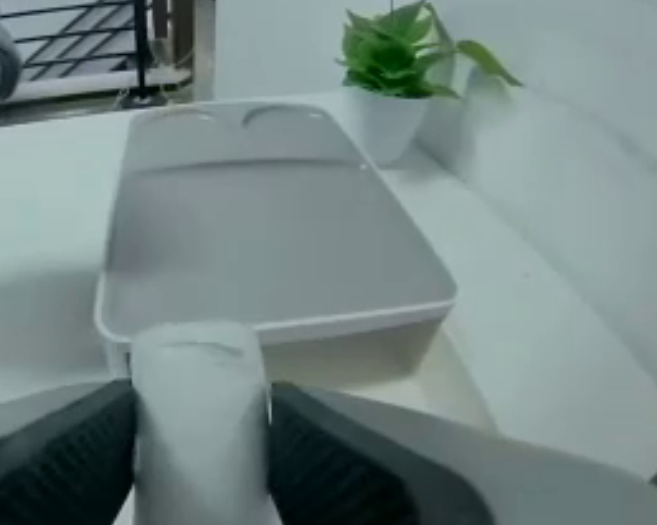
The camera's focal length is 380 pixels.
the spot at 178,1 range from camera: 200.9 cm
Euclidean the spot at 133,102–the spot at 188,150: 223.2 cm
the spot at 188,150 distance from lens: 28.1 cm
